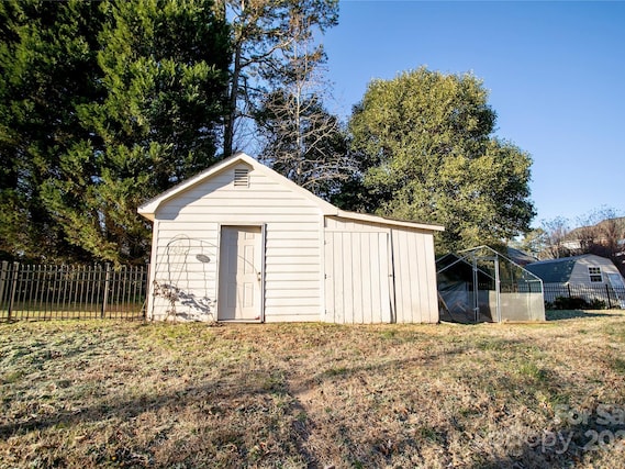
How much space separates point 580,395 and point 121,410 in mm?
4988

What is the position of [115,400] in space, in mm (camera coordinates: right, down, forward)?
(-2051, 1731, 3663)

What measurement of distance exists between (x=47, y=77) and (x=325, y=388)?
13.6 metres

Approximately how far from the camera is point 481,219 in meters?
15.6

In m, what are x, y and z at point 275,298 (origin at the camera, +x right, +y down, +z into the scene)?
(-0.90, 1.54, 8.46)

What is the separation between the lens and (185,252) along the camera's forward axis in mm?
8379

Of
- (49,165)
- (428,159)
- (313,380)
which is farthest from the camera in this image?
(428,159)

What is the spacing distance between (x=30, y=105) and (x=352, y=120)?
15.1 m

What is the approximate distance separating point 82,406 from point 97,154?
10.8 meters

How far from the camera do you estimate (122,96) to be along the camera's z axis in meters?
11.5

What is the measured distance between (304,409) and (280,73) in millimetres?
17440

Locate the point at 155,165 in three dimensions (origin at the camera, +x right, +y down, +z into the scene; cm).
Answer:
(-525, -232, 1173)

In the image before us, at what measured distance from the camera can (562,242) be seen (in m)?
34.4

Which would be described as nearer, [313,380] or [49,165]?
[313,380]

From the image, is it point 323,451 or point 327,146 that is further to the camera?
point 327,146

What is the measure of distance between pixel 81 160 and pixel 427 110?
15429 millimetres

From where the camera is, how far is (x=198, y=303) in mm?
8227

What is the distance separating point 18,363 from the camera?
4836 mm

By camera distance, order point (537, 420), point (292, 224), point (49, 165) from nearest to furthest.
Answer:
point (537, 420) < point (292, 224) < point (49, 165)

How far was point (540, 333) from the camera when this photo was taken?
7627 millimetres

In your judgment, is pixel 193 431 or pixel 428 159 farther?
pixel 428 159

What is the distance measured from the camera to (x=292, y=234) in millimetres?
8741

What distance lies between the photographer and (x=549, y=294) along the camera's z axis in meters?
19.8
